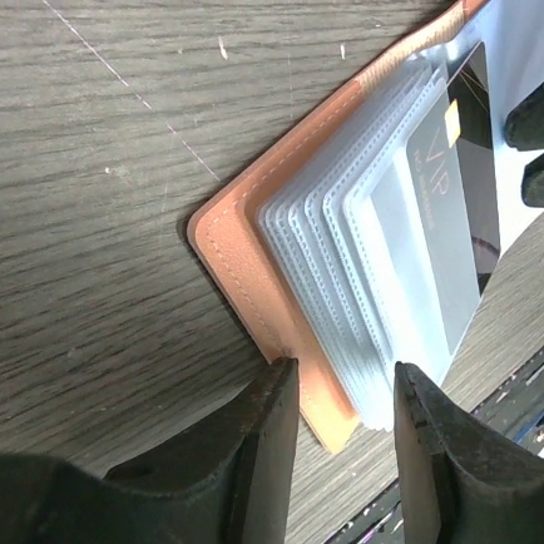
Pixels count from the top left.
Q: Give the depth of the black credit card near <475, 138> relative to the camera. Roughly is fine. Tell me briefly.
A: 161 mm or so.
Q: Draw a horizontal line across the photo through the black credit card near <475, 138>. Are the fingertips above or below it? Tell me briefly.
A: In the photo, the fingertips are below the black credit card near <475, 138>.
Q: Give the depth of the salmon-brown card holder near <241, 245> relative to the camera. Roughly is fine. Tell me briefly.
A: 123 mm or so.
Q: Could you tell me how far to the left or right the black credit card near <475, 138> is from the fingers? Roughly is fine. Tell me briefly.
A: 39 mm right.
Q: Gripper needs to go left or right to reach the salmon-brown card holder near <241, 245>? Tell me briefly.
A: I'm going with left.
